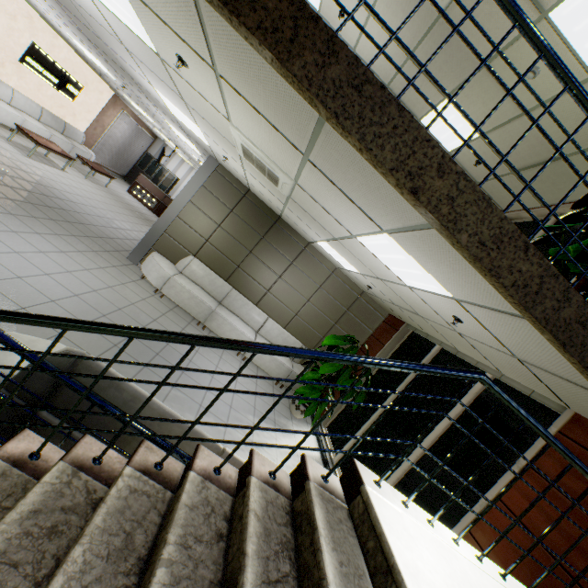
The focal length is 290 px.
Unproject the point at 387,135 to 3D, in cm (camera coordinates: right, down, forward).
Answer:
(51, -86, 160)

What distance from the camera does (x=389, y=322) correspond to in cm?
791

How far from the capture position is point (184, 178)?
18328 mm

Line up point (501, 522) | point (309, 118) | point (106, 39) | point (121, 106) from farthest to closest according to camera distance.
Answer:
point (121, 106), point (106, 39), point (501, 522), point (309, 118)

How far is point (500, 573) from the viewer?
2113 mm

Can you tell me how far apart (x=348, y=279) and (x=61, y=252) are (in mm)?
6274

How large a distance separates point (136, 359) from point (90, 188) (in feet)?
30.1

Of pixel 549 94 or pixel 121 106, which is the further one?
pixel 121 106

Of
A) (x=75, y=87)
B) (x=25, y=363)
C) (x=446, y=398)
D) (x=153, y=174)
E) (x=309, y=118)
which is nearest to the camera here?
(x=446, y=398)

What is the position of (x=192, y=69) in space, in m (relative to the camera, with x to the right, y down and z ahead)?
(-0.98, -2.16, 2.83)

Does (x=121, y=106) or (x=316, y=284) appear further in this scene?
(x=121, y=106)

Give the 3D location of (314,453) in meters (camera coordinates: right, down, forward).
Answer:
(0.41, 3.14, 5.80)

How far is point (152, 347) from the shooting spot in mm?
4809

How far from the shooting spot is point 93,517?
4.25 feet

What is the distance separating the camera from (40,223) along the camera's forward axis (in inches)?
222

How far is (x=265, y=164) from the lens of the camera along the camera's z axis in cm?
371

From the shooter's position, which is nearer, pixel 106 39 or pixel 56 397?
pixel 56 397

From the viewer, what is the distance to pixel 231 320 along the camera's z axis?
7039 millimetres

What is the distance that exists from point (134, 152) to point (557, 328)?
2013 cm

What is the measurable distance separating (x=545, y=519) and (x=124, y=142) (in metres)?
19.7

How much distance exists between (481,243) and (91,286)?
18.6 ft

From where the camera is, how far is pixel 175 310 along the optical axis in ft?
22.1

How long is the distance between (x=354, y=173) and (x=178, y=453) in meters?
2.36
